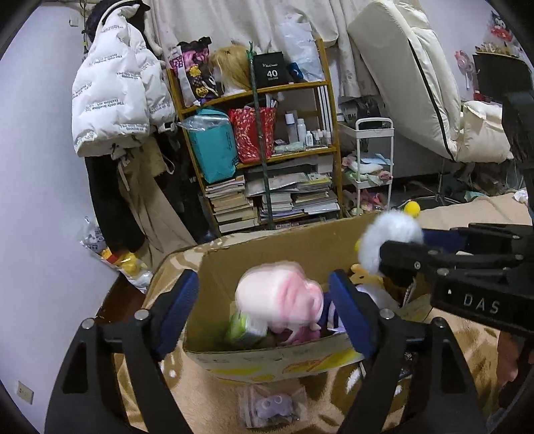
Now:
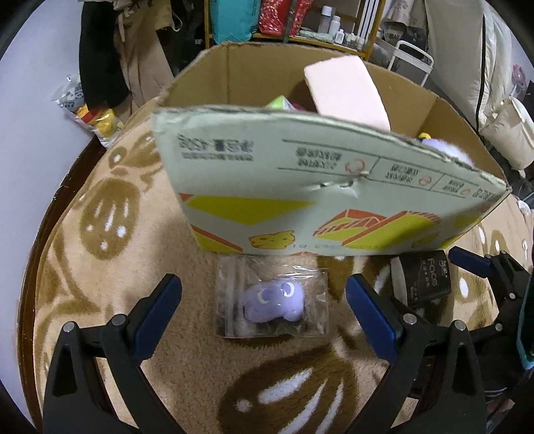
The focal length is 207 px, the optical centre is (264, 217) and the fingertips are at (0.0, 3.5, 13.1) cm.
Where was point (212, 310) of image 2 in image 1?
[237, 415]
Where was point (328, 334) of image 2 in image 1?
[311, 419]
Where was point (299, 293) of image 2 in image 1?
[285, 401]
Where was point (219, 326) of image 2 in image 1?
[243, 422]
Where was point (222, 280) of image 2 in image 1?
[241, 399]
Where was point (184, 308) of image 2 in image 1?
[220, 415]
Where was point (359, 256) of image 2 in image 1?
[331, 370]
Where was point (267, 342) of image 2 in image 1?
[273, 428]
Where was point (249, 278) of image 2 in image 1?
[256, 396]
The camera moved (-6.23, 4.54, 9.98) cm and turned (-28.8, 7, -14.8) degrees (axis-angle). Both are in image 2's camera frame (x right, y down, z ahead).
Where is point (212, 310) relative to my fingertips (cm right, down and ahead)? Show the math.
Same point in image 1: (237, 415)
Lens distortion: too large to triangulate
Estimated depth ≈ 13.0 cm
Right of the camera ≈ -3.6 cm
Down from the camera ≈ 6.4 cm
Offset = (right, down, depth) − fingertips = (-3.6, 6.4, 13.0) − (0.0, 3.5, 13.1) = (-3.6, 2.9, -0.1) cm
Is that point where the fingertips would close? no
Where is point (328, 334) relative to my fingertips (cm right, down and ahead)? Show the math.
Same point in image 1: (311, 419)
Lens distortion: too large to triangulate
Estimated depth ≈ 12.4 cm
Right of the camera ≈ 4.6 cm
Down from the camera ≈ 8.3 cm
Offset = (right, down, depth) − fingertips = (4.6, 8.3, 12.4) − (0.0, 3.5, 13.1) = (4.6, 4.8, -0.7) cm
Is that point where the fingertips would close? no
